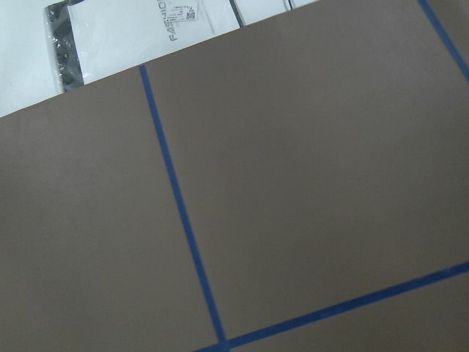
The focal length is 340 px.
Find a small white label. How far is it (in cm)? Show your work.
Position in the image: (179, 11)
Endpoints: (167, 11), (196, 11)
Apparent span = 196 - 167 = 29 px
Real span ≈ 4.8 cm
Depth = focal length × real span / apparent span = 340 × 4.8 / 29 = 56.3 cm
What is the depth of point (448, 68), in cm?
44.7
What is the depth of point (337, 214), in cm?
40.8
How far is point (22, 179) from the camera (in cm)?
45.5
